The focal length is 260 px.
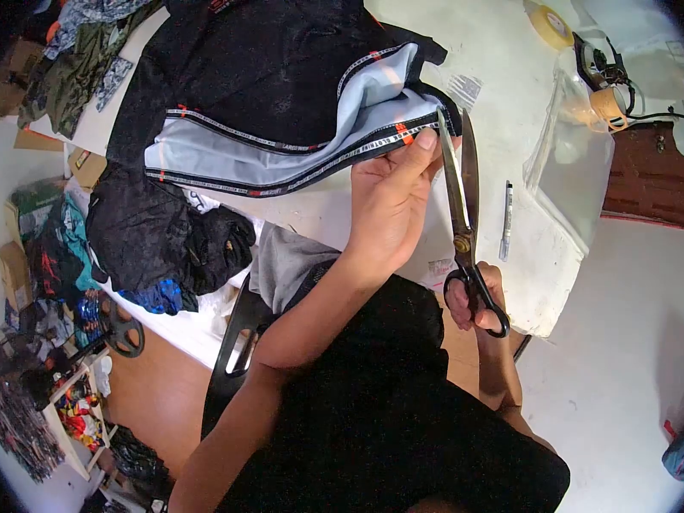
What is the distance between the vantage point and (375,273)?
0.737ft

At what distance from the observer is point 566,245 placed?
16.29 inches

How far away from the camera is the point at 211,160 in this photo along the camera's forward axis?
1.092ft

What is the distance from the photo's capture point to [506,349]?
0.30m

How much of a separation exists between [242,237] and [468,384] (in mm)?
955

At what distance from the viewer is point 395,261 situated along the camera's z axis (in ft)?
0.73

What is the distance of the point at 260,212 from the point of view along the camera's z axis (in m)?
0.38

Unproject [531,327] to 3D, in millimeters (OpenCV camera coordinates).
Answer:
(407, 149, 441)

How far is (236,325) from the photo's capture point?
528 millimetres

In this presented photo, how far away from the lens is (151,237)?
91.2 centimetres

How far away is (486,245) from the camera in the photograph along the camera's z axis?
39.7 centimetres

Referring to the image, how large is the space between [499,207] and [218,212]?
1.00 meters

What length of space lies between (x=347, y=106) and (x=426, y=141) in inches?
3.17

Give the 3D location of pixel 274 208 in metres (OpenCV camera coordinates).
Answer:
(-0.097, -0.070, 0.370)

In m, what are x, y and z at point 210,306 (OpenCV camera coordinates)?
(-0.591, 0.217, 1.055)

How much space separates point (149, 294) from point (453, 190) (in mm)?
1265
